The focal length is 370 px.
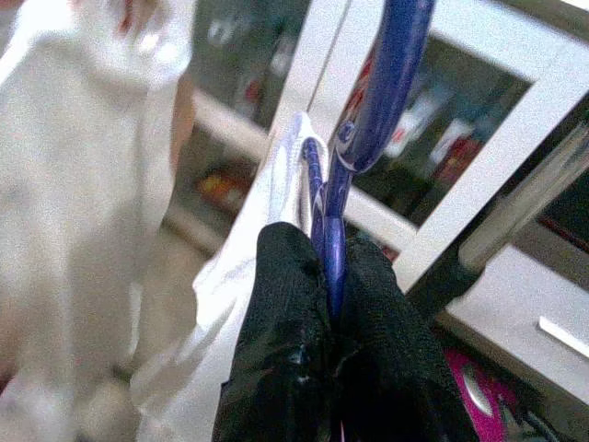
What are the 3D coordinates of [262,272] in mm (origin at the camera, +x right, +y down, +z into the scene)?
(-6, 11, 74)

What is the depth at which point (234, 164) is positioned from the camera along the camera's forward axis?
951 millimetres

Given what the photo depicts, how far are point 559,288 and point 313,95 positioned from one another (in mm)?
544

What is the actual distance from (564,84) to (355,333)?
1.893 ft

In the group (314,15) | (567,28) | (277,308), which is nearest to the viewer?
(277,308)

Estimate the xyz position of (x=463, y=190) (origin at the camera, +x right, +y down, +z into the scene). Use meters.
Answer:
(0.283, -0.044, 0.616)

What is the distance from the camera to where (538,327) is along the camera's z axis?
67.6cm

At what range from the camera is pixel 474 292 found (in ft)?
2.324

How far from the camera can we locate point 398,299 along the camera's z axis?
0.070 meters

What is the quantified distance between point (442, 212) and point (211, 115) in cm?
54.6

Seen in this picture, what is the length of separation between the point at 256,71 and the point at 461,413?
2.712ft

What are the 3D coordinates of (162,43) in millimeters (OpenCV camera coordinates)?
(-105, -138, 295)

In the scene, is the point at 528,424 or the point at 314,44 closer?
the point at 314,44

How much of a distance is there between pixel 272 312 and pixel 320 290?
1.1cm

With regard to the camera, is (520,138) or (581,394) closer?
(520,138)

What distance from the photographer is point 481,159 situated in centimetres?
58.2

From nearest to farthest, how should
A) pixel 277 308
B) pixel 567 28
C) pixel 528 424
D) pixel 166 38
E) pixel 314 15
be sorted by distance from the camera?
1. pixel 277 308
2. pixel 166 38
3. pixel 567 28
4. pixel 314 15
5. pixel 528 424

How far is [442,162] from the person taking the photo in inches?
25.76

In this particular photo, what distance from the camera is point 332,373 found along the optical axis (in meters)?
0.062

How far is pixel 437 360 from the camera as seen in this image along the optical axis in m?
0.060

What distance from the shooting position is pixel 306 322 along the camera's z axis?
0.199ft

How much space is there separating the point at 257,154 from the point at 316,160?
699 millimetres

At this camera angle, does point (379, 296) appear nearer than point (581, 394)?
Yes
